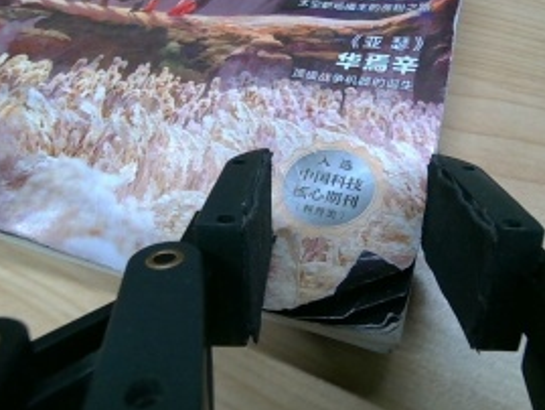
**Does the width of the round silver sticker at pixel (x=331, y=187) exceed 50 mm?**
No

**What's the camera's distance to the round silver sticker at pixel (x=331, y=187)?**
That's 10.2 cm.

